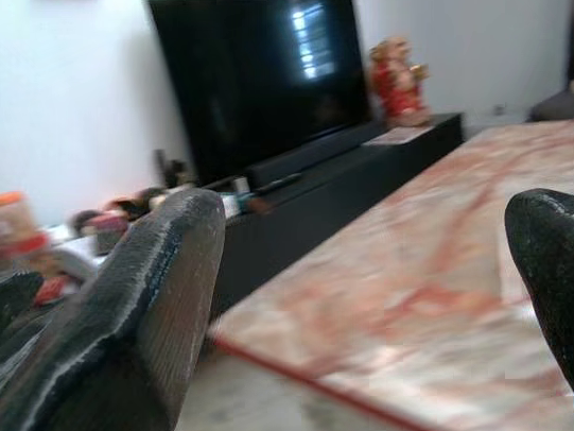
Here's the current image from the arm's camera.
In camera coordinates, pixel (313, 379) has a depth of 12.3 in.
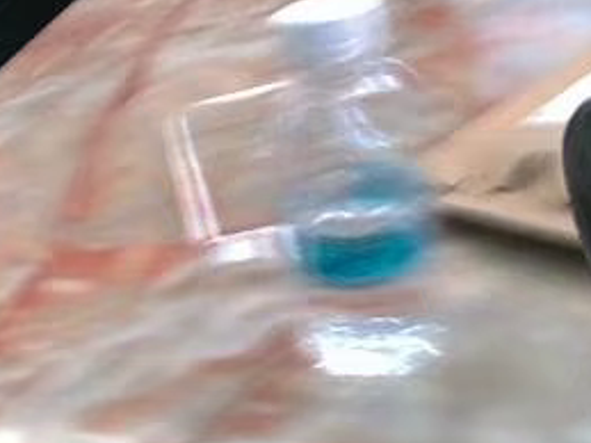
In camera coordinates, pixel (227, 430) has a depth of 12.6 in.
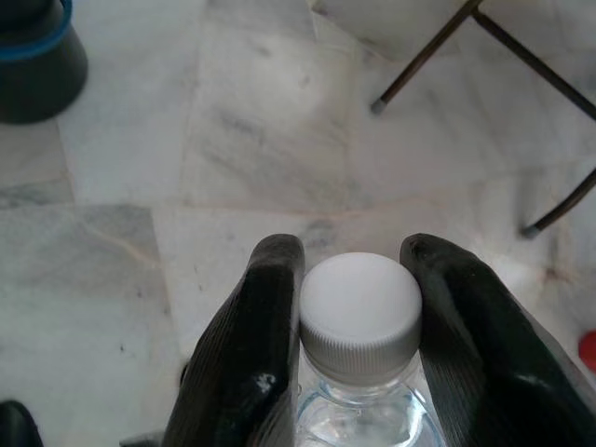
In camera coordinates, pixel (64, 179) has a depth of 26.8 in.
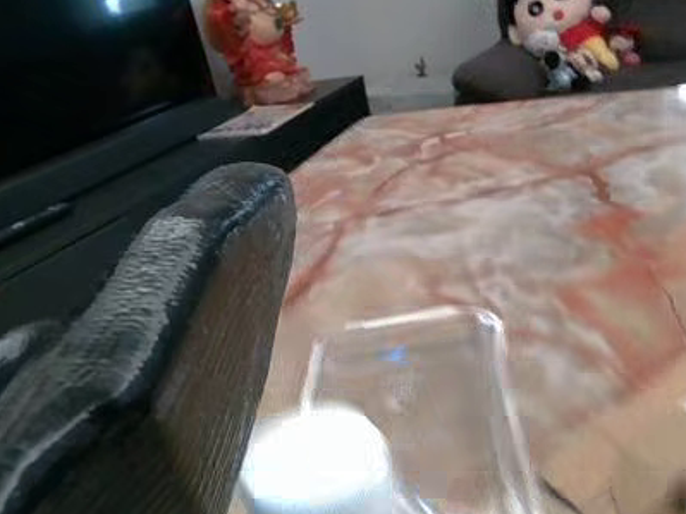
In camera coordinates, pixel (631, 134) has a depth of 26.3 in.
